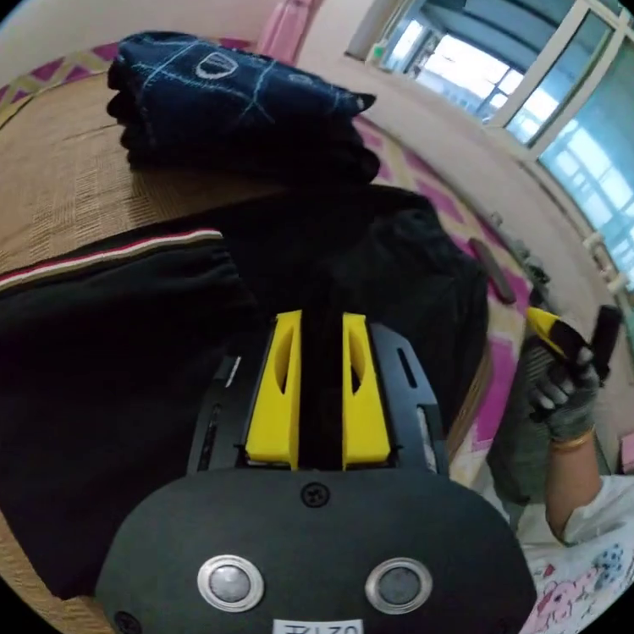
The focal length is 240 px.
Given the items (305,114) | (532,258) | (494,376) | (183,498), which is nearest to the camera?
(183,498)

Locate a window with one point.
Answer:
(591, 127)

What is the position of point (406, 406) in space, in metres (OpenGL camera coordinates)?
(0.030, -0.030, -0.074)

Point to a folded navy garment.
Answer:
[226,93]

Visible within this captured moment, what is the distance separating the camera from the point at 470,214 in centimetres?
74.2

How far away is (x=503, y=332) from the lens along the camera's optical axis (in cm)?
43.2

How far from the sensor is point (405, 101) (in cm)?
81.9

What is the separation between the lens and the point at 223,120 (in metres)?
0.21

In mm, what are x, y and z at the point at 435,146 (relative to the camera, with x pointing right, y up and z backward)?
(538, 776, -839)

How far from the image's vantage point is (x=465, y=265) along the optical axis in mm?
340

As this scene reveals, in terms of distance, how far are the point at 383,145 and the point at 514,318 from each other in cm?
78.1

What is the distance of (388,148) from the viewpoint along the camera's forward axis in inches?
30.13

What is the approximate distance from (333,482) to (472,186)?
3.894ft

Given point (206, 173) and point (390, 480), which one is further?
point (206, 173)

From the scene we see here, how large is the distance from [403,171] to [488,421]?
2.463ft

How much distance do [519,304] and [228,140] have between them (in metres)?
0.80

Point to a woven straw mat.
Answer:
(24, 186)

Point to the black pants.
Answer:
(108, 339)

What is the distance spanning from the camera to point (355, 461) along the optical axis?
0.06 m

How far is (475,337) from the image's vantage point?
0.29 m
